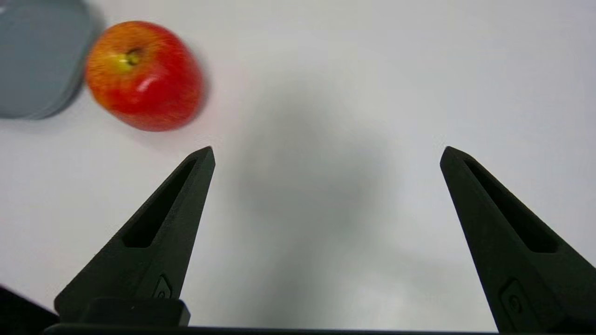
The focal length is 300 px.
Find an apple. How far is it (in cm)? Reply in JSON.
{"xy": [143, 77], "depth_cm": 23.5}
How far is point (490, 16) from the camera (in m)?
0.312
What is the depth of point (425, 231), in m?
0.259
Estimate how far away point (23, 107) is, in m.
0.298
